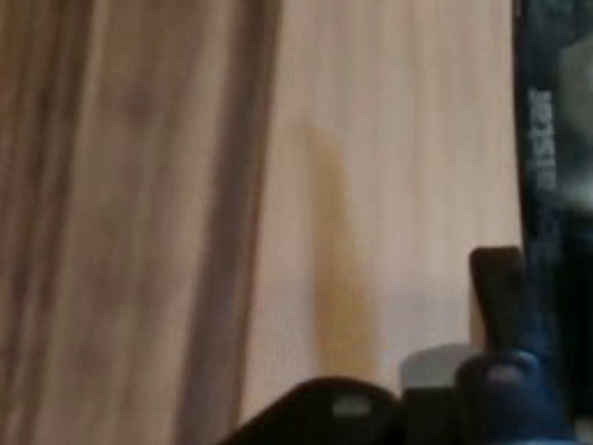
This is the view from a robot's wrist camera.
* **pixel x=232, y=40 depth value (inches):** 14.7
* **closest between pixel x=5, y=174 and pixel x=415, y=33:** pixel x=5, y=174
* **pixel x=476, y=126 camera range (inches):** 18.6
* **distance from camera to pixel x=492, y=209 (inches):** 18.4
